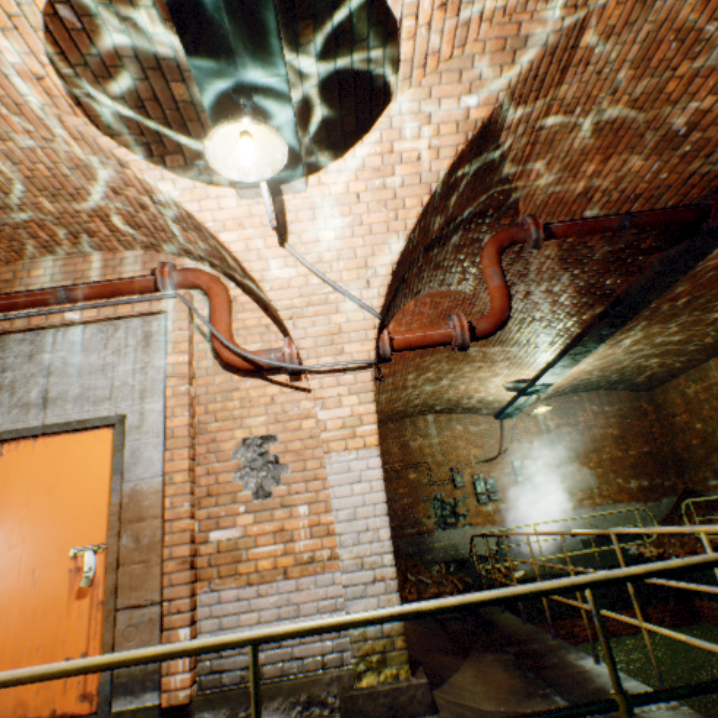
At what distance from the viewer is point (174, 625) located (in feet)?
11.8

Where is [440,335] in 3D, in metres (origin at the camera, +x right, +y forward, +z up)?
(0.77, 4.36, 0.23)

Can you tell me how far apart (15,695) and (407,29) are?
5.49 meters

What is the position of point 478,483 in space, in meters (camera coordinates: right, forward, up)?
(3.46, 13.57, -3.54)

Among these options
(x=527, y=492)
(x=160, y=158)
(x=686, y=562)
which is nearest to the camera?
(x=686, y=562)

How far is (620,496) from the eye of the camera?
1354 cm

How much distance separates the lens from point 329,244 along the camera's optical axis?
4085 mm

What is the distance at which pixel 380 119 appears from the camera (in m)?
3.61

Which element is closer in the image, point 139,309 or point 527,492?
point 139,309

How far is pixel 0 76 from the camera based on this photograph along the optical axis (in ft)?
10.1

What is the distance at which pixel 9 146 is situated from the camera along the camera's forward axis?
3.62 meters

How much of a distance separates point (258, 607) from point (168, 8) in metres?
4.06

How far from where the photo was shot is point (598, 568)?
11.6 metres

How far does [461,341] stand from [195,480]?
2.66 metres

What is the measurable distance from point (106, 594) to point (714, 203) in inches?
264

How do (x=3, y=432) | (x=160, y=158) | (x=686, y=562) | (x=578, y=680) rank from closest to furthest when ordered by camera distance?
(x=686, y=562) < (x=160, y=158) < (x=3, y=432) < (x=578, y=680)

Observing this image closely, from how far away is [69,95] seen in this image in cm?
318

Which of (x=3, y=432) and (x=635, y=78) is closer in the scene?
(x=635, y=78)

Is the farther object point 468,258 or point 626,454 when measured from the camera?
point 626,454

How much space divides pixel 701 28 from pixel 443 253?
2863mm

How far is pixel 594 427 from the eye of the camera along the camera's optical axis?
14.2m

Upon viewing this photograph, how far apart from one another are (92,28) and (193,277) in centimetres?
223

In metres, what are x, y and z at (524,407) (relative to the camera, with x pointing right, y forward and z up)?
(4.67, 13.19, -1.33)
